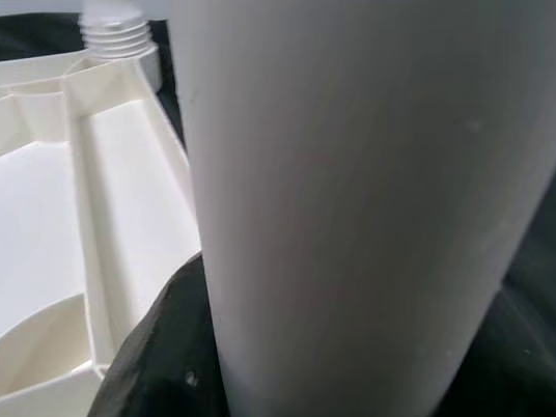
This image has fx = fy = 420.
[request] Point (436, 171) to point (243, 35), how far in inches?
[reply] 1.0 inches
[request] Point (167, 310) to point (348, 159), how far in inches?
[reply] 1.5 inches
[request] Point (107, 74) to point (416, 127), how far in inches?
[reply] 13.1 inches
[request] How much more distant than point (243, 35) is point (147, 89) in inches?
[reply] 10.8 inches
